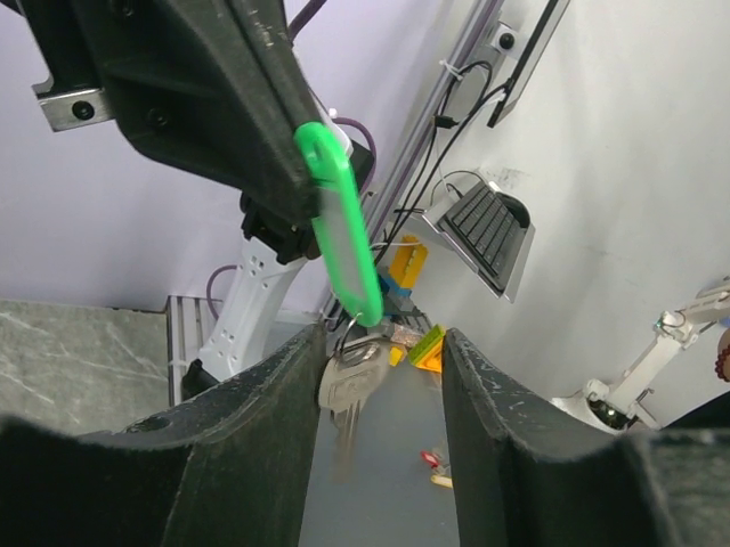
(1) So how far away from us is point column 421, row 303 in this picture in inches? No need to be exact.
Solution: 53in.
(2) Please tell me the depth of point column 464, row 300 as seen from the camera. In inches, please. No need to be exact.
Solution: 56in.
(3) between point column 98, row 204 and point column 728, row 57 which is further from camera
Solution: Point column 728, row 57.
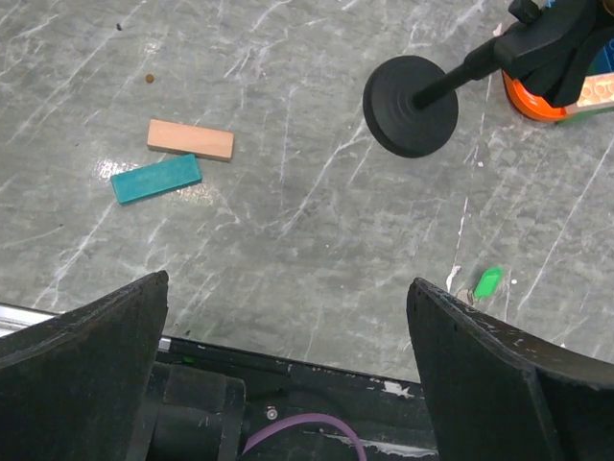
(4) So how far away from us is the wooden block at column 190, row 139 in this picture in inches? No need to be exact.
Solution: 15in.
(5) Please tell me the depth of point column 131, row 245 as seen from the camera. In inches, please. No need to be exact.
Solution: 15in.
(6) between the key at column 488, row 282 and the teal block at column 155, row 178 which is further from camera
Solution: The key.
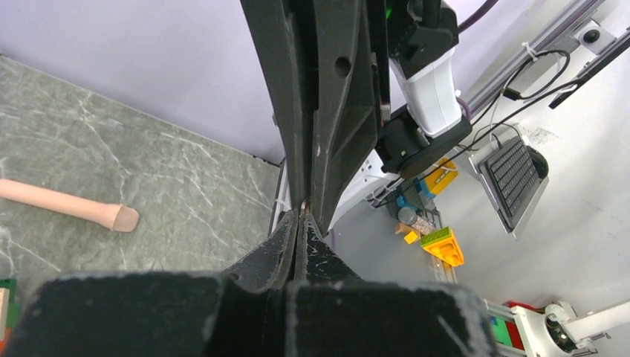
(7) So how far away from us is point column 299, row 135 in this picture in inches? No need to be exact.
Solution: 6in.
(8) Please tell me the depth of point column 361, row 129 as seen from the camera. In inches, please. No need to be exact.
Solution: 7in.
(9) between point column 549, row 277 and point column 558, row 236 which is further from camera
Solution: Point column 549, row 277.
